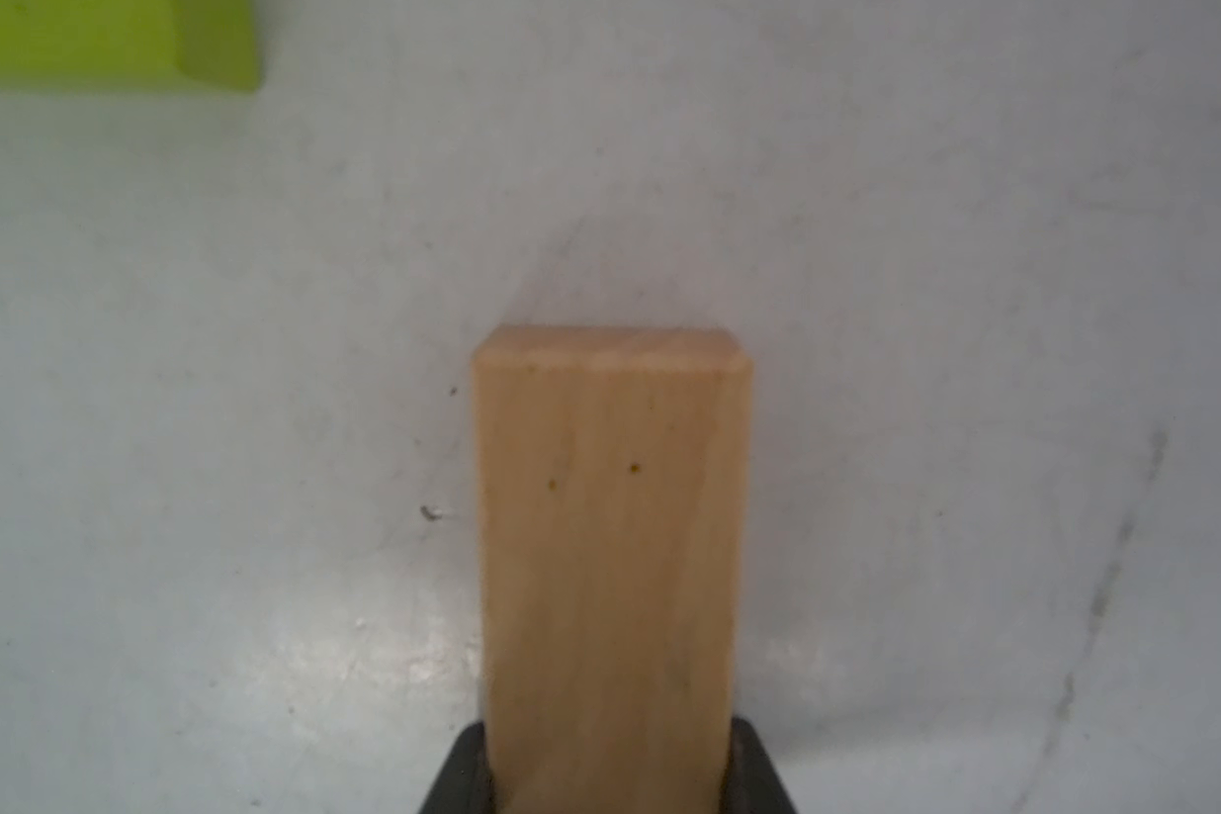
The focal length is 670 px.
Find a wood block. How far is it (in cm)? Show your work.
Location: (608, 411)
Edge pixels: (484, 650), (732, 650)
Size in pixels = 732 - 484 = 248 px
True size ~ 2.8 cm
Distance from the camera = focal length * true size / size in pixels = 670 * 2.8 / 248 = 7.6 cm
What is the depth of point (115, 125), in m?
0.075
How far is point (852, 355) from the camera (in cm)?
8.2
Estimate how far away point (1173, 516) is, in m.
0.086
